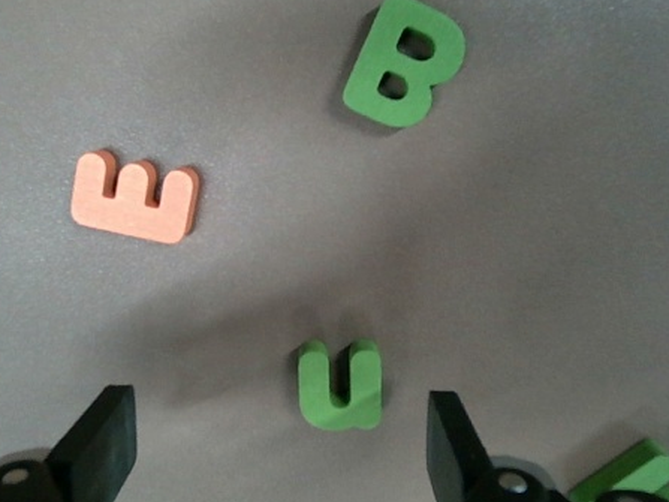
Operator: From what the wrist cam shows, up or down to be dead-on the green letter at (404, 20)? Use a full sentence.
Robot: Judging by the wrist camera, the tool tip reaches alignment with the green letter at (404, 20) by moving up.
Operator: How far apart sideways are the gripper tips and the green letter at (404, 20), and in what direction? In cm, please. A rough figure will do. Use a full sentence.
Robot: With respect to the gripper tips, the lateral displacement of the green letter at (404, 20) is 3 centimeters to the right.
